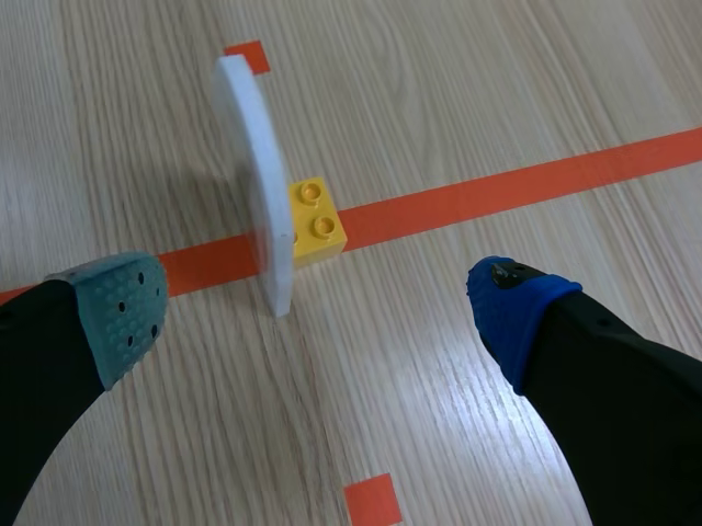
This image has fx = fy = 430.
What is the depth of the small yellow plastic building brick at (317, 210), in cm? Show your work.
Real size ≈ 3.6 cm
Endpoints: (315, 177), (321, 259)
Size in the image = √((321 - 315)² + (259 - 177)²) = 82 px
Depth = focal length · real size / size in the image = 430 · 3.6 / 82 = 18.9 cm
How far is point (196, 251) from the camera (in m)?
0.193
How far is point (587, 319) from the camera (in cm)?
8.1
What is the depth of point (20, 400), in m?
0.075
